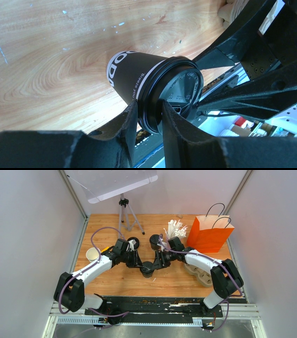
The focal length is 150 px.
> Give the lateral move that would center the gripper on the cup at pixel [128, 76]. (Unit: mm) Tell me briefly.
24 millimeters to the left, more or less.
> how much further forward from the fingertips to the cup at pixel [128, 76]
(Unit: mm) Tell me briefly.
Approx. 32 millimeters.
